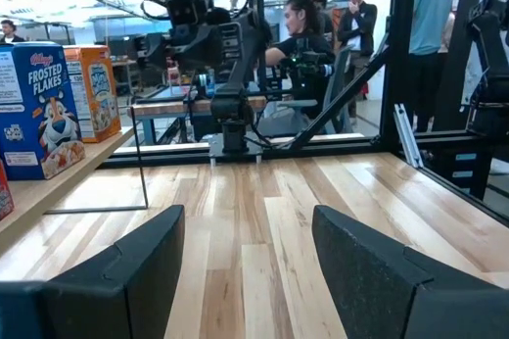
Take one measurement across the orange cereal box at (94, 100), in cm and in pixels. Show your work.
Physical span ≈ 11.9 cm
Edge pixels: (86, 46), (100, 140)
Apparent span = √((100 − 86)² + (140 − 46)²) = 95 px
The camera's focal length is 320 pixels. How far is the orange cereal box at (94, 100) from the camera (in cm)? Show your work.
Distance = focal length × physical span / apparent span = 320 × 11.9 / 95 = 40.1 cm
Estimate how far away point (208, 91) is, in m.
1.86
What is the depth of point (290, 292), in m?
0.34
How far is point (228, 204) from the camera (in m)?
0.55
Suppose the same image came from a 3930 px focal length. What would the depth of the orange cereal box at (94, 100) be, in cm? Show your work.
Distance = focal length × physical span / apparent span = 3930 × 11.9 / 95 = 492.3 cm
